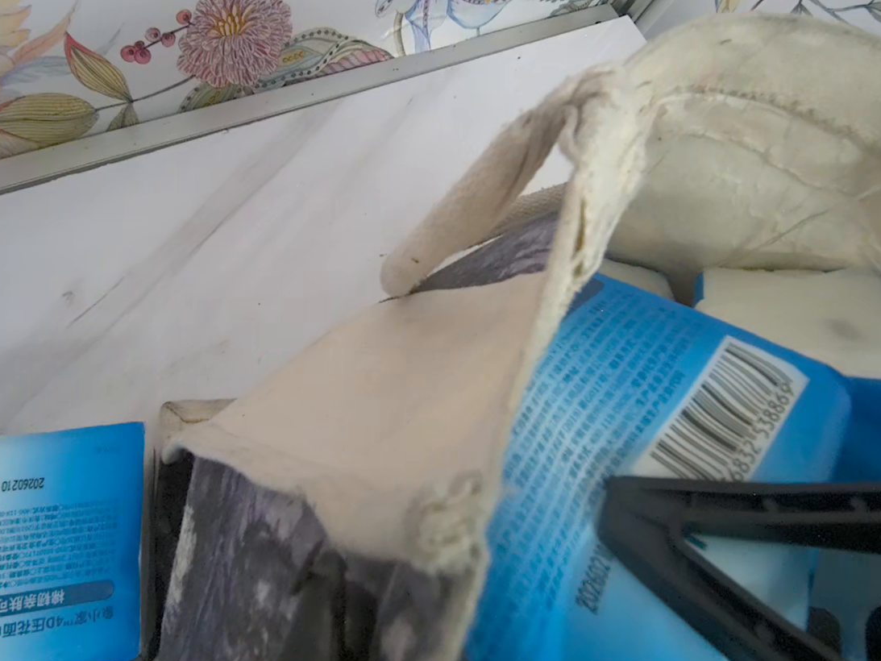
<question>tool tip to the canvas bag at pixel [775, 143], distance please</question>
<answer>around 17.0 centimetres</answer>
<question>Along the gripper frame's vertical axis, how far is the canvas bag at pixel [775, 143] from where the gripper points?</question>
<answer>4.7 centimetres up</answer>
